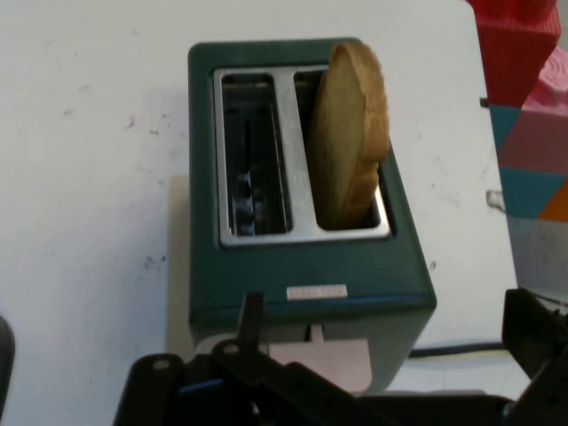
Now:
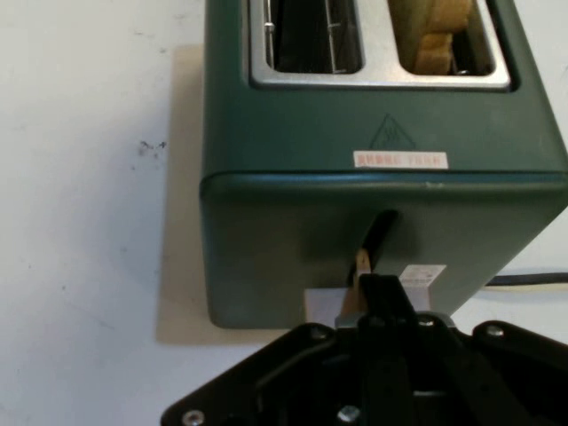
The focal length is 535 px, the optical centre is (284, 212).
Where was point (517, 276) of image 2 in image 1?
[444, 347]
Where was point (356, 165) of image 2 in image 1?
[288, 298]
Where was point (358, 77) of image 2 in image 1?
[290, 235]
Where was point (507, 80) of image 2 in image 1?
[387, 231]
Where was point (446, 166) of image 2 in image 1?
[346, 294]
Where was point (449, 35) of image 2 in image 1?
[354, 194]
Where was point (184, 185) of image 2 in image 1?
[181, 290]
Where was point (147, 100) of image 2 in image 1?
[150, 223]
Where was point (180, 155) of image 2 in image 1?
[177, 266]
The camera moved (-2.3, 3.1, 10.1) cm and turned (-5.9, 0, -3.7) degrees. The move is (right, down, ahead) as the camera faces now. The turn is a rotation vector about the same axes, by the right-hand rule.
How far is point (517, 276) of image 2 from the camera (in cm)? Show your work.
Same point in image 1: (444, 347)
Lens distortion: small
Without the rotation = (444, 347) rotated by (5.9, 0, 3.7) degrees = (434, 299)
Disparity in x = 434 - 517 = -83 px
Pixels from centre = 434 - 284 = 150 px
Depth = (focal length * move right - pixels from centre * move ahead) / disparity = (535 * (-2.3) - 150 * 10.1) / (-83) = (-1230.5 - 1515) / (-83) = -2745.5 / (-83) = 33.1 cm
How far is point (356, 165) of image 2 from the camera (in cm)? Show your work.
Same point in image 1: (288, 298)
Lens distortion: small
Without the rotation = (288, 298) rotated by (5.9, 0, 3.7) degrees = (284, 242)
Disparity in y = 242 - 165 = 77 px
Pixels from centre = 242 - 212 = 30 px
Depth = (focal length * move down - pixels from centre * move ahead) / disparity = (535 * 3.1 - 30 * 10.1) / 77 = (1658.5 - 303) / 77 = 1355.5 / 77 = 17.6 cm
